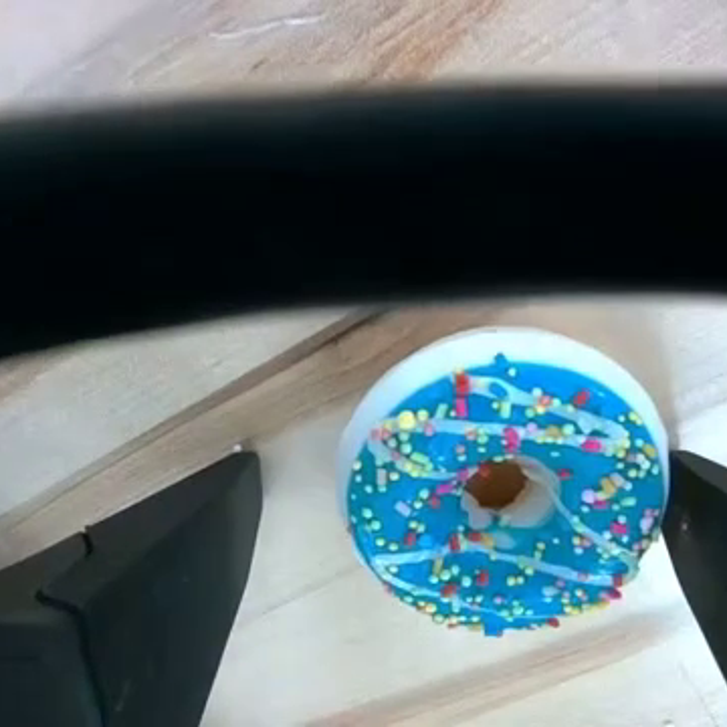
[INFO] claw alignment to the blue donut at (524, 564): 0.3 in to the right and 0.4 in down
